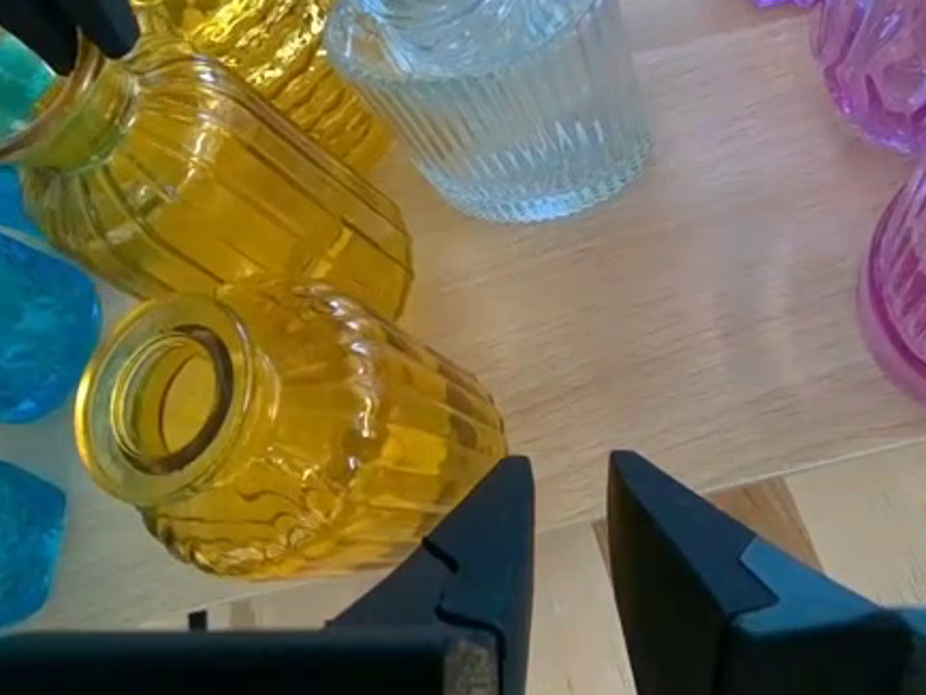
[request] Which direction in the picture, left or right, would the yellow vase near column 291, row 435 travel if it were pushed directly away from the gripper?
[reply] left
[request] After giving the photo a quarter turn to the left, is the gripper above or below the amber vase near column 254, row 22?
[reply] above
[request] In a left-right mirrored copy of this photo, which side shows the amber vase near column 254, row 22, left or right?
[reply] right
